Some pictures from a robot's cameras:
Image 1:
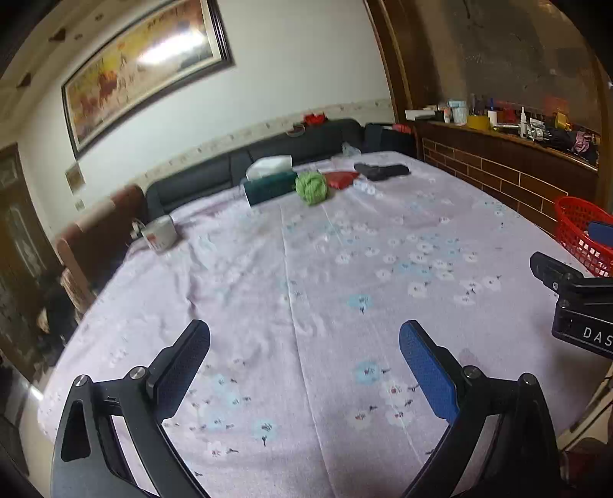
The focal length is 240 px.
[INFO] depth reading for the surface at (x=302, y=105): 155.9 centimeters
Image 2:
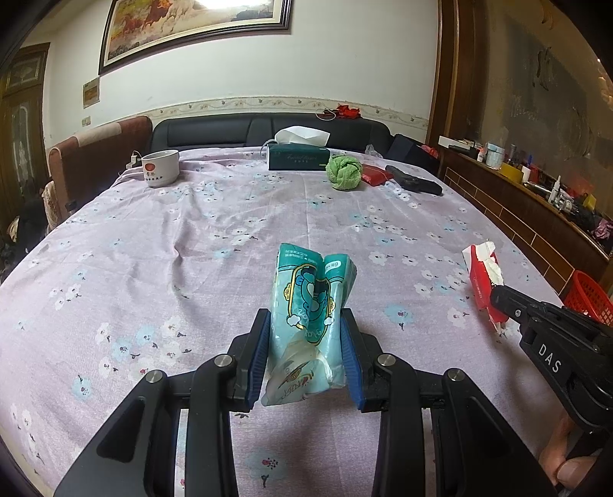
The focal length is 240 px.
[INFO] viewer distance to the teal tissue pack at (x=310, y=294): 11.5 centimeters
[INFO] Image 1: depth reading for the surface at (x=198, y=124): 154.5 centimeters
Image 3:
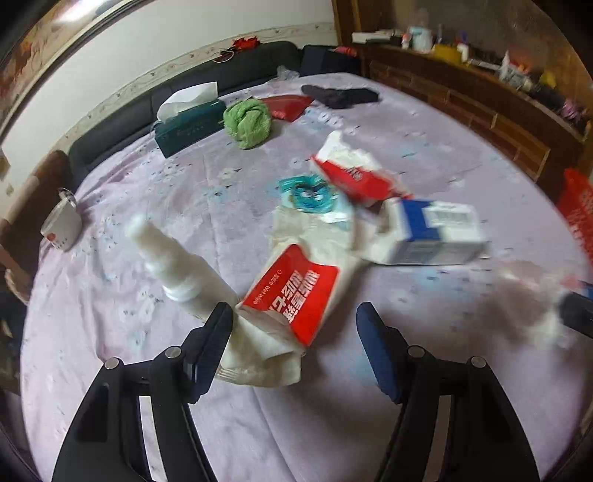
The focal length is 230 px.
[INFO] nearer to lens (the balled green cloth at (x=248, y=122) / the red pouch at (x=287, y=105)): the balled green cloth
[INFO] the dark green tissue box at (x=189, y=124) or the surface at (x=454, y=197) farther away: the dark green tissue box at (x=189, y=124)
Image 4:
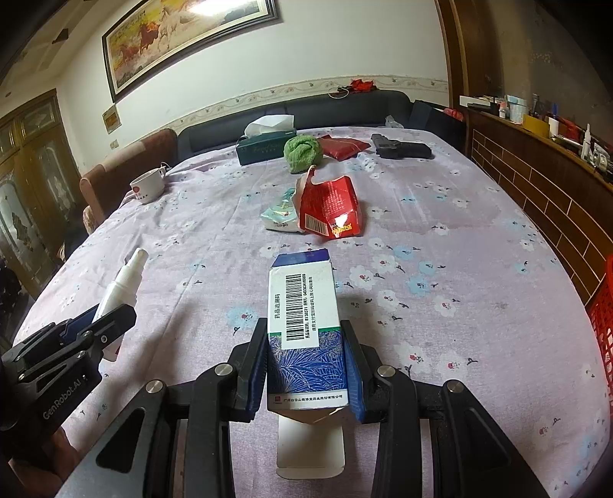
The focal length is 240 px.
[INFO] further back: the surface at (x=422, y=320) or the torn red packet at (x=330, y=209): the torn red packet at (x=330, y=209)
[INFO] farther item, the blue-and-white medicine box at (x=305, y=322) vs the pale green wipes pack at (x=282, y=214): the pale green wipes pack
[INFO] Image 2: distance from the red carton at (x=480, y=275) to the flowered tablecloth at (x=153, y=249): 34.1 centimeters
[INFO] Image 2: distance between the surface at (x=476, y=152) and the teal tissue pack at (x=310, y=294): 124.1 centimeters
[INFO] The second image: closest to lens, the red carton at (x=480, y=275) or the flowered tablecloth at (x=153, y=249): the red carton
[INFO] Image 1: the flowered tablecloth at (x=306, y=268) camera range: 31.8 centimeters
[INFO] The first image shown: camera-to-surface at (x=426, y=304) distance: 21.6 centimeters
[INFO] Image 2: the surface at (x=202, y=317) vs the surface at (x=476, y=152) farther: the surface at (x=476, y=152)
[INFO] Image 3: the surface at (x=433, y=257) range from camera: 14.3 centimeters
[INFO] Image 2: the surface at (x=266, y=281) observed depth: 21.5 centimeters
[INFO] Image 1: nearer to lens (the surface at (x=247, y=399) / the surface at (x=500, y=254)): the surface at (x=247, y=399)
